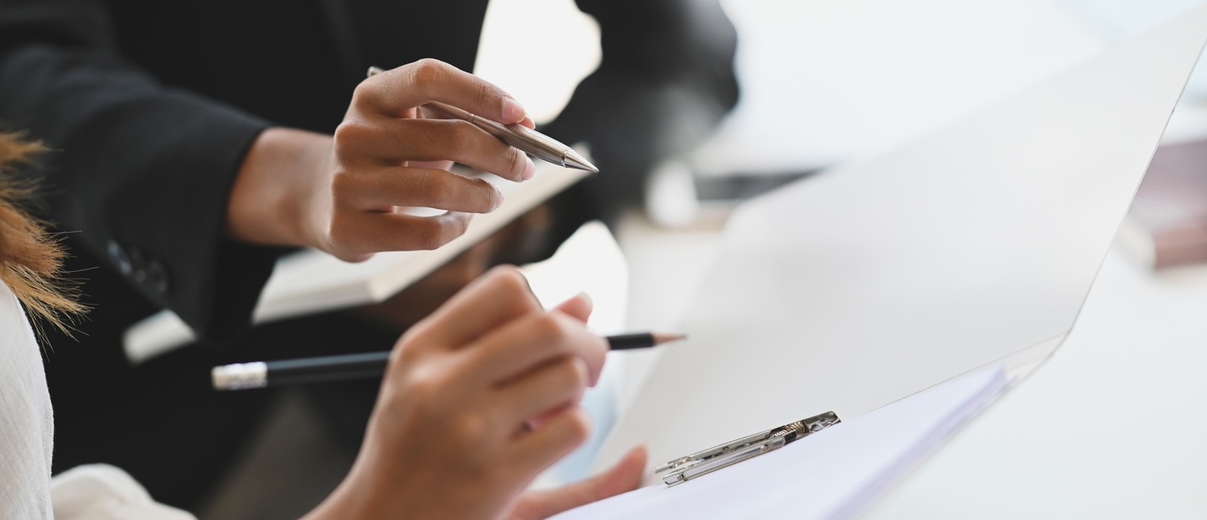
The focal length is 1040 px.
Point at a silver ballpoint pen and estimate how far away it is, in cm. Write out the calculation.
Pixel: (510, 134)
Opposite edges: (367, 74), (597, 168)
Size in the image = √((597 - 367)² + (168 - 74)²) = 248 px
Physical size ≈ 9.1 cm
Depth = focal length · physical size / size in the image = 1040 · 9.1 / 248 = 38.2 cm
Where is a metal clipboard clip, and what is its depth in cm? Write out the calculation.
Pixel: (741, 448)
Opposite edges: (661, 476), (836, 417)
Size in the image = √((836 - 661)² + (476 - 417)²) = 185 px
Physical size ≈ 7.0 cm
Depth = focal length · physical size / size in the image = 1040 · 7.0 / 185 = 39.4 cm
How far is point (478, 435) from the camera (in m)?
0.37
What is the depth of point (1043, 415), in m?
0.55
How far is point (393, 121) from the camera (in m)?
0.40
